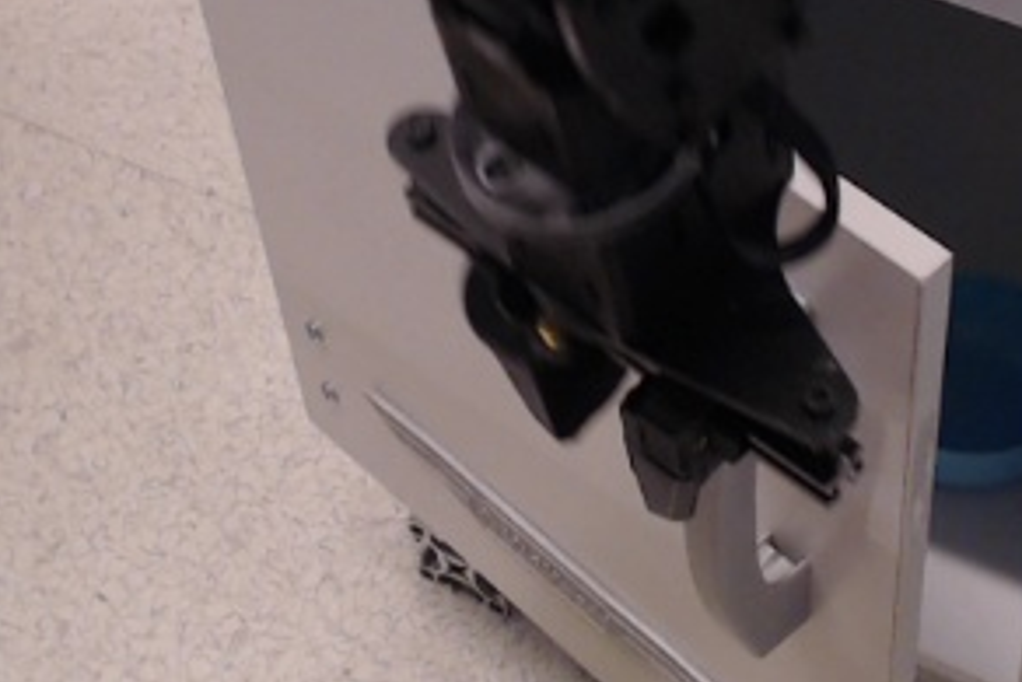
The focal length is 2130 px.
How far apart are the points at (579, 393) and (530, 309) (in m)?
0.04
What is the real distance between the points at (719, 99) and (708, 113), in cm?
0.3
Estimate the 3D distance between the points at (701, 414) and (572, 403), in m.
0.06
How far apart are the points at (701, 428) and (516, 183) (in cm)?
6.7
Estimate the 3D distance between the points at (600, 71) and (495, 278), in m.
0.11
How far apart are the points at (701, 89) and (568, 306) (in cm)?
7.0
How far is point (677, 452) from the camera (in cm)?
36.8
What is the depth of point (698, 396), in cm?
36.6
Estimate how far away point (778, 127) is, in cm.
35.8
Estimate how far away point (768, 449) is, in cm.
36.6
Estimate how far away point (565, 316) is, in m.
0.36
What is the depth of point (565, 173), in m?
0.31
